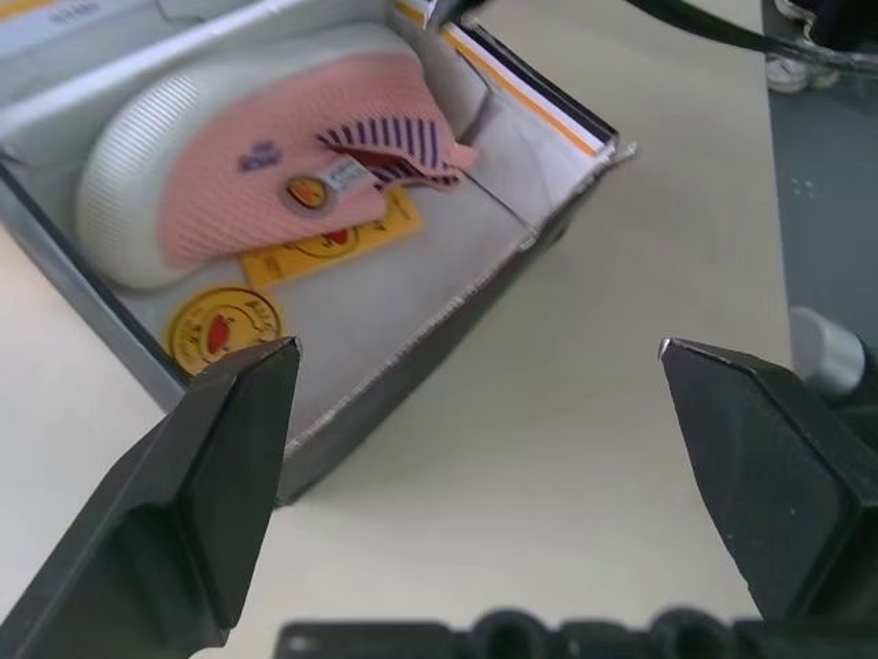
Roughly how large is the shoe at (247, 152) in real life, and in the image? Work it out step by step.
Actual span ≈ 13.9 cm
Edge pixels: (77, 206), (429, 96)
Apparent span = sqrt((429 - 77)^2 + (206 - 96)^2) = 369 px
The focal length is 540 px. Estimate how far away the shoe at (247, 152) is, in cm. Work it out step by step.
Distance from the camera = focal length * actual span / apparent span = 540 * 13.9 / 369 = 20.3 cm
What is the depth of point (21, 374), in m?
0.179
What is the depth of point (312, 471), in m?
0.164
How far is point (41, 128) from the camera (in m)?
0.162
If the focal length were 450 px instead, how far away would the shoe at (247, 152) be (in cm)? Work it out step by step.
Distance from the camera = focal length * actual span / apparent span = 450 * 13.9 / 369 = 17.0 cm
